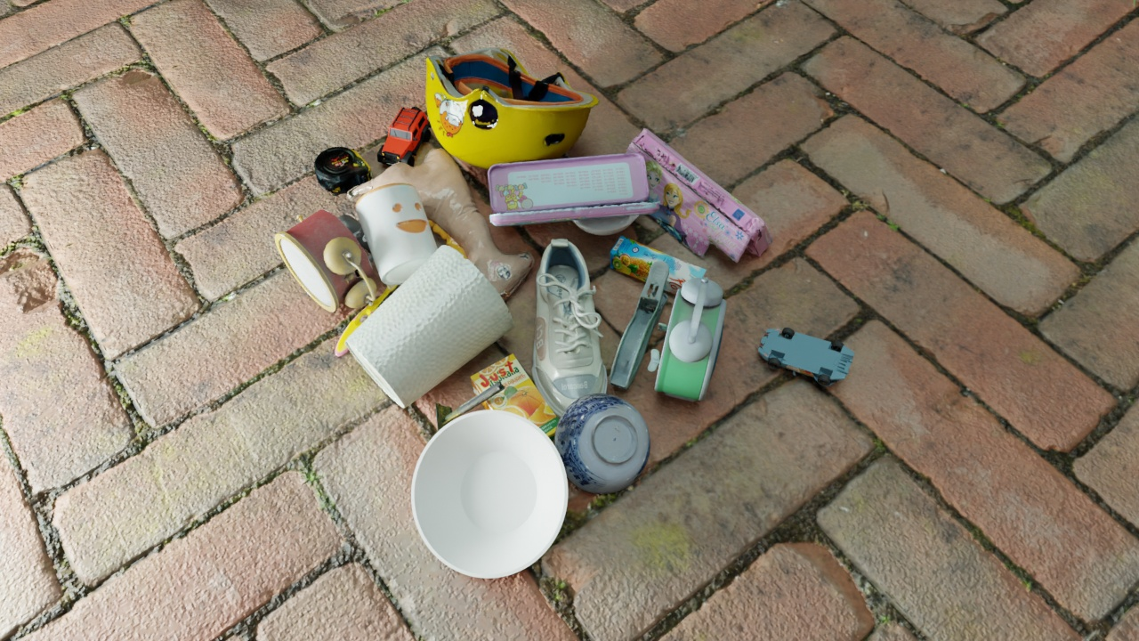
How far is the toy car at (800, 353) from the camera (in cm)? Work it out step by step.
Opposite edges: (761, 338), (849, 370)
Real size ≈ 11.3 cm
Size in the image = √((849 − 761)² + (370 − 338)²) = 94 px
Focal length ≈ 820 px
Depth = focal length × real size ÷ size in the image = 820 × 11.3 ÷ 94 = 98.6 cm
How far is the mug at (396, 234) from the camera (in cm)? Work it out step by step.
Opposite edges: (374, 188), (409, 277)
Real size ≈ 12.1 cm
Size in the image = √((409 − 374)² + (277 − 188)²) = 96 px
Depth = focal length × real size ÷ size in the image = 820 × 12.1 ÷ 96 = 103.4 cm
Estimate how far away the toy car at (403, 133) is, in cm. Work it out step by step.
Opposite edges: (418, 107), (384, 166)
Real size ≈ 9.9 cm
Size in the image = √((418 − 384)² + (166 − 107)²) = 68 px
Depth = focal length × real size ÷ size in the image = 820 × 9.9 ÷ 68 = 119.4 cm
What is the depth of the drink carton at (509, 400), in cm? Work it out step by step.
Opposite edges: (498, 360), (551, 437)
Real size ≈ 10.8 cm
Size in the image = √((551 − 498)² + (437 − 360)²) = 93 px
Depth = focal length × real size ÷ size in the image = 820 × 10.8 ÷ 93 = 95.2 cm
